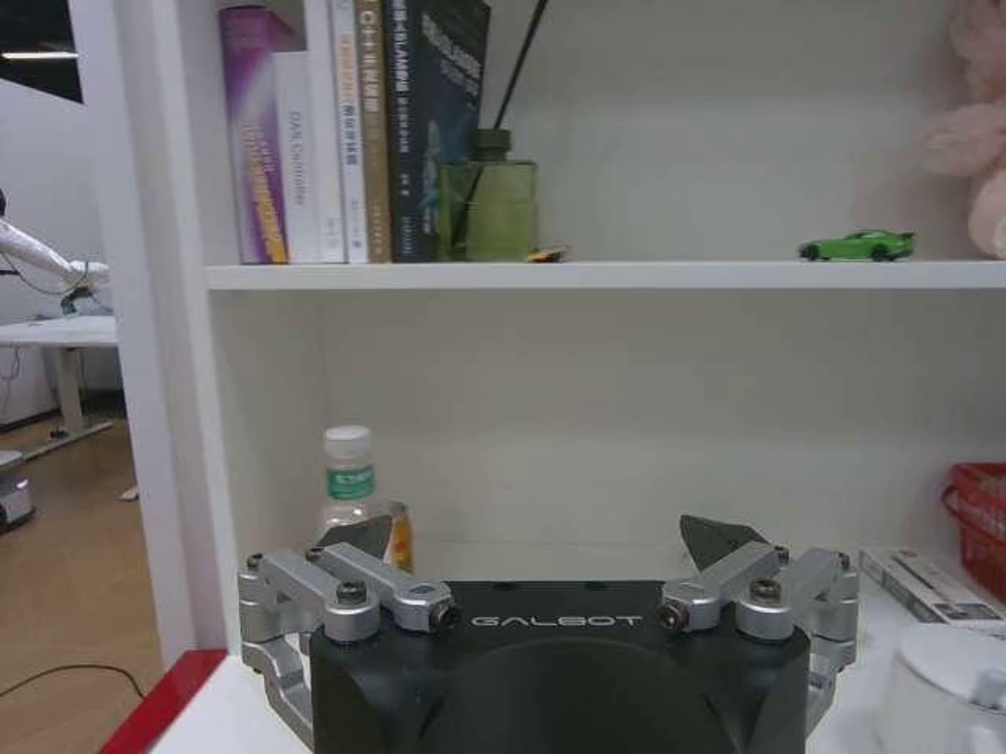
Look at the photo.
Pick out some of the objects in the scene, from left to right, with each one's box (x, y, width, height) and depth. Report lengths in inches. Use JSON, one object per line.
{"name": "white table", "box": [0, 316, 118, 144], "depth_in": 115.0}
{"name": "white table", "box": [154, 578, 761, 176], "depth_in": 19.0}
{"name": "book", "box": [218, 6, 78, 258], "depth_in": 19.4}
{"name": "book", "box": [274, 52, 47, 212], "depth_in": 20.2}
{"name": "book", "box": [303, 0, 43, 262], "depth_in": 19.0}
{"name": "clear plastic bottle", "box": [319, 426, 60, 111], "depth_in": 20.9}
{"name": "book", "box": [330, 0, 39, 264], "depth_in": 19.4}
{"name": "book", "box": [355, 0, 36, 262], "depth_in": 18.9}
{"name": "book", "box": [385, 0, 105, 262], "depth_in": 20.9}
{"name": "green glass bottle", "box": [439, 129, 99, 132], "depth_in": 22.1}
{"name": "green toy car", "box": [800, 229, 115, 33], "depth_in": 18.4}
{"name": "white box", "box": [860, 548, 146, 91], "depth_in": 23.4}
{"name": "white mug", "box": [877, 625, 129, 129], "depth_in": 14.6}

